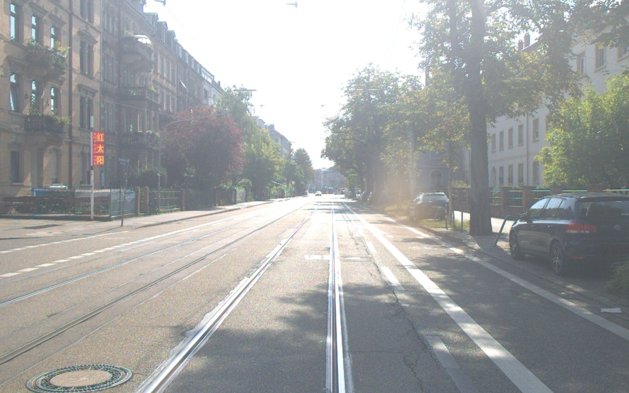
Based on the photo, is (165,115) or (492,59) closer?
(492,59)

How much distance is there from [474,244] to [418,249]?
1934mm

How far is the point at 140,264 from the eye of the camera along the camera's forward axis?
44.9 feet

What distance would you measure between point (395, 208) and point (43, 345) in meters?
39.4

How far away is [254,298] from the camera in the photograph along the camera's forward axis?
30.1 feet

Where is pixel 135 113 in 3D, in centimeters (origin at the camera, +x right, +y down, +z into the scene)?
(-1543, -683, 5251)

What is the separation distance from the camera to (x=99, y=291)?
9.84 meters

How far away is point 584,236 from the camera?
10.6m

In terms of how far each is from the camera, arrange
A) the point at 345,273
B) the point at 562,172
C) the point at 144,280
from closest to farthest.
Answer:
the point at 144,280
the point at 345,273
the point at 562,172

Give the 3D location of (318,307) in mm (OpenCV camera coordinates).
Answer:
(60, 1489, 8498)

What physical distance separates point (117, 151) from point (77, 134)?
7.69 m

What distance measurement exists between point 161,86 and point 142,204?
28.4 metres

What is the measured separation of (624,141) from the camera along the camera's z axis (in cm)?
2486

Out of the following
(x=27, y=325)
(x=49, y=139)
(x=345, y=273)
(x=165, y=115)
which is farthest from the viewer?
(x=165, y=115)

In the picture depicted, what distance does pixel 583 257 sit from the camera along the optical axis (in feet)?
34.8

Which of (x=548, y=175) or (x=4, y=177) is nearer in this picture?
(x=548, y=175)

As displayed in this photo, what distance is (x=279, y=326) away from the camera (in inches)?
288

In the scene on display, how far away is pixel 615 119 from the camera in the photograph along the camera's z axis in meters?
25.0

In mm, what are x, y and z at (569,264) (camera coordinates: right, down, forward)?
(4615, 1165, 10781)

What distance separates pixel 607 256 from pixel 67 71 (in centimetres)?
3700

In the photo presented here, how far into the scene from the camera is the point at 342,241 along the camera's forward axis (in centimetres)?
2042

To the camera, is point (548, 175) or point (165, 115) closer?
point (548, 175)

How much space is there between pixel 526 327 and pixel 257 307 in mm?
3542
